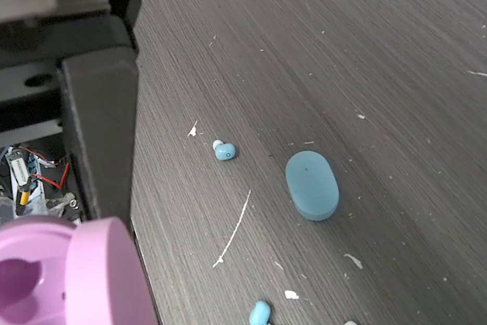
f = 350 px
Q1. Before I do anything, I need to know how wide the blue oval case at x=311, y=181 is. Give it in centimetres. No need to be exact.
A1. ~4 cm

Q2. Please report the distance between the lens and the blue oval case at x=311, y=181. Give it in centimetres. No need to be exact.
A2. ~31 cm

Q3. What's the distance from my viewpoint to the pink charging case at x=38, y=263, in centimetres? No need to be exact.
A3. ~10 cm

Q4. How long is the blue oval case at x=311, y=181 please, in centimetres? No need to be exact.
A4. ~6 cm

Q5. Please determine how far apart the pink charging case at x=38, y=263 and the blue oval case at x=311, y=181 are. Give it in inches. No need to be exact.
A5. ~10 in

